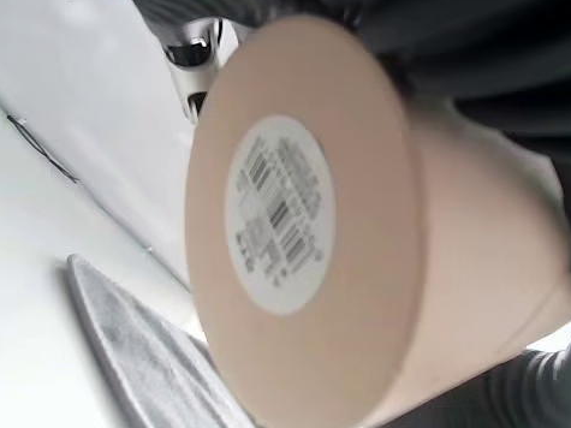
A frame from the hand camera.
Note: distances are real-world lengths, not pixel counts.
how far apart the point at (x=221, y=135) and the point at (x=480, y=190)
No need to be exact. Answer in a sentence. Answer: Measured point to point, the point at (x=221, y=135) and the point at (x=480, y=190) are 0.06 m apart.
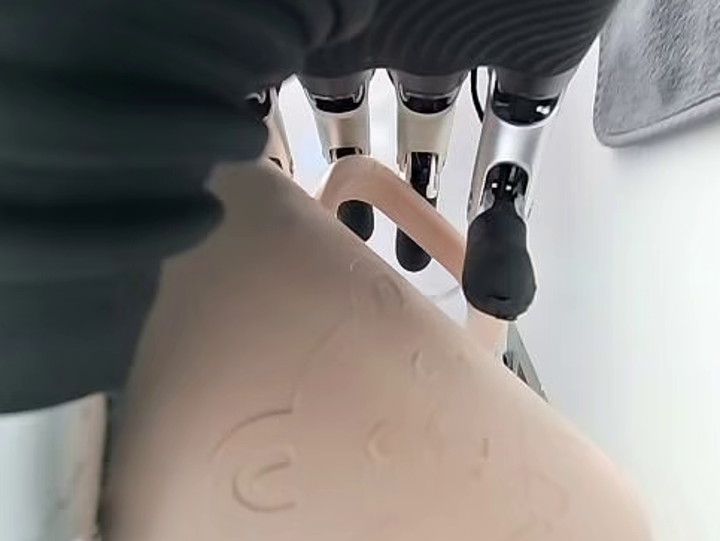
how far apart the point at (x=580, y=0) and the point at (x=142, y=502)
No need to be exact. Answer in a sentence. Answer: Measured point to point, the point at (x=580, y=0) and the point at (x=142, y=502) are 0.10 m apart.
